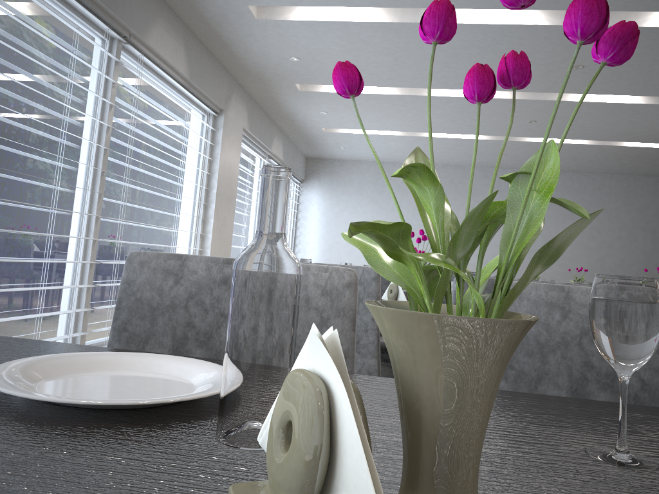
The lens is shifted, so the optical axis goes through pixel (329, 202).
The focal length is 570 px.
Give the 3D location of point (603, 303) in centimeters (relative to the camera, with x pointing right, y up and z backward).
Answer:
(21, -8, -44)

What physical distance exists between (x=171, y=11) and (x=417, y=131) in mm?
3844

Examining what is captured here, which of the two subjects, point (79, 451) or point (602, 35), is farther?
point (79, 451)

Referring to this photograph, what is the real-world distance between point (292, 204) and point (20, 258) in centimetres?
667

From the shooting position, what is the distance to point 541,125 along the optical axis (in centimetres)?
643

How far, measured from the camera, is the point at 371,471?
0.23 metres

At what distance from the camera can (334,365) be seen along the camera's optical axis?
10.4 inches

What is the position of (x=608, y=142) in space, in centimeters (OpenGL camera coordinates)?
(349, 75, -712)

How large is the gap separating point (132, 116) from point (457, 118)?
3.75m

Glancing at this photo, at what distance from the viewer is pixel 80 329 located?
3.39 m

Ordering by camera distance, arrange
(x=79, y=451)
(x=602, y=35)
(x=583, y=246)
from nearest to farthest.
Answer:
1. (x=602, y=35)
2. (x=79, y=451)
3. (x=583, y=246)

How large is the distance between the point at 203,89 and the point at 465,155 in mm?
4735

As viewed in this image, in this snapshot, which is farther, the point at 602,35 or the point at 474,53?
the point at 474,53

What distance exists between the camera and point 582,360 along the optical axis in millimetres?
790

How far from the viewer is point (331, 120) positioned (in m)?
6.99

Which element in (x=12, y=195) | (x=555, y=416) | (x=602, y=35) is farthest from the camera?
(x=12, y=195)

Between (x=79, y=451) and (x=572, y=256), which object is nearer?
(x=79, y=451)

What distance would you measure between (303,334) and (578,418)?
0.42 m

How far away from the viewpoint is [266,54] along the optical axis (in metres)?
4.91

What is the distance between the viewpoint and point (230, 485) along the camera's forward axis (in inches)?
12.7

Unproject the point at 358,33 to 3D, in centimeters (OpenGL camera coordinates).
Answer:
(22, 128, -429)

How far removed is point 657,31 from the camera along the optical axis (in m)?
3.86

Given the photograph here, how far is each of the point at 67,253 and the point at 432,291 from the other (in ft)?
11.2
